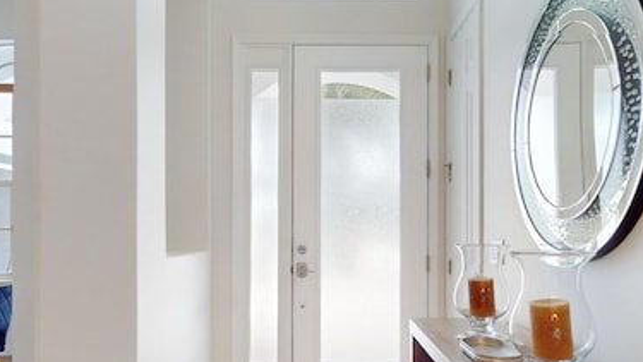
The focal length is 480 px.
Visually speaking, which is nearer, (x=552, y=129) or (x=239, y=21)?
(x=552, y=129)

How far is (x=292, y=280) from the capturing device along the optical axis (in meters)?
3.18

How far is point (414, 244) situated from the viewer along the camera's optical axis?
3188 millimetres

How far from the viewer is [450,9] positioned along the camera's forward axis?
3.29 meters

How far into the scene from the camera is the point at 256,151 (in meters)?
3.30

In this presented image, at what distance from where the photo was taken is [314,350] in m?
3.14

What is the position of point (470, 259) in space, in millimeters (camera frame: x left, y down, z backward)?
(-531, 284, -1687)

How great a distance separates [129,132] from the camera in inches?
78.7

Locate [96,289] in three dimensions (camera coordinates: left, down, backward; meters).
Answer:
(0.86, 0.42, -1.85)

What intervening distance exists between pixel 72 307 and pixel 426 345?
1.34 metres

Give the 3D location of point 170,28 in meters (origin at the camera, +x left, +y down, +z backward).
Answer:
(0.97, -0.97, -3.24)

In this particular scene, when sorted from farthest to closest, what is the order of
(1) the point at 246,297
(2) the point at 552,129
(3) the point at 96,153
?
(1) the point at 246,297 → (3) the point at 96,153 → (2) the point at 552,129

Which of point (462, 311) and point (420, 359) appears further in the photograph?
point (420, 359)

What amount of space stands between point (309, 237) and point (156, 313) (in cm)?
126

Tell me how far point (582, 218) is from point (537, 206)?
1.01 ft

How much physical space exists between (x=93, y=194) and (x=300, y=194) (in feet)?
5.02

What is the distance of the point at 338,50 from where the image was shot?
3.33 m

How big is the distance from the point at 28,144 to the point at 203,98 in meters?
1.45

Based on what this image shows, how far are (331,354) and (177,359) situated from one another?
1127mm

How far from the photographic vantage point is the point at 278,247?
3.22m

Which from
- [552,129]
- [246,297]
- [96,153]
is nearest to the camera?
[552,129]

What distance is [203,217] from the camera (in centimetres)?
311

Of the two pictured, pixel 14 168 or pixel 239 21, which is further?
pixel 239 21
